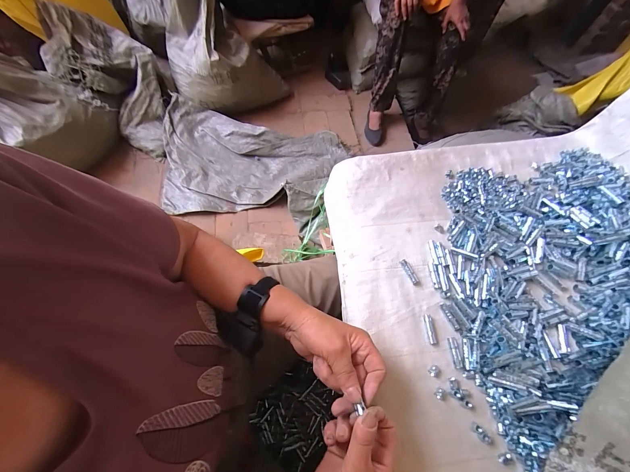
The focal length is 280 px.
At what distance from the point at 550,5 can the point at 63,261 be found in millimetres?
2780

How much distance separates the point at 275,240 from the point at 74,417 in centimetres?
74.0

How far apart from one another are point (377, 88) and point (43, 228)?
1.187 metres

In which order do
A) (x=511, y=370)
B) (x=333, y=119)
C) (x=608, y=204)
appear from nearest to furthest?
(x=511, y=370)
(x=608, y=204)
(x=333, y=119)

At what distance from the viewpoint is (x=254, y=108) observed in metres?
1.196

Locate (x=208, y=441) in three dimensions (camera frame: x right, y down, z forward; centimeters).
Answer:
(-11.5, 22.3, 30.3)

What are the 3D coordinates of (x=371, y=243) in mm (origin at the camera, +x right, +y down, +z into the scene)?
(95, 13, 469)

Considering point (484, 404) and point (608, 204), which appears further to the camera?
point (608, 204)

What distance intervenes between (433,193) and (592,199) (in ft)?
0.848

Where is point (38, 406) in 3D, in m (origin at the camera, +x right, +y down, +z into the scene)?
(-0.177, 0.109, 0.178)

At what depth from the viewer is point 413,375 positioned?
0.391 metres

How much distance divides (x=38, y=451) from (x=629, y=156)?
817 millimetres

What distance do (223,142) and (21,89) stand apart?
56.5 cm

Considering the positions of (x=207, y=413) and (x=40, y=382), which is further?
(x=207, y=413)

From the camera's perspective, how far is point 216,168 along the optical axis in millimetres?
1052

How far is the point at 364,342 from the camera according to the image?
0.344 metres

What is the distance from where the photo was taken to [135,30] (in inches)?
42.83

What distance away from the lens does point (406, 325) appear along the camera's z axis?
1.376ft

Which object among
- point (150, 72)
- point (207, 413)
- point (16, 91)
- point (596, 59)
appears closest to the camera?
point (207, 413)

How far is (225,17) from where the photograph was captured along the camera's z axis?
3.364ft

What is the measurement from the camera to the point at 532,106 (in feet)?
3.990

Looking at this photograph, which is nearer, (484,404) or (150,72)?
(484,404)

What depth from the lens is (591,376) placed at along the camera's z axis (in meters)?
0.386
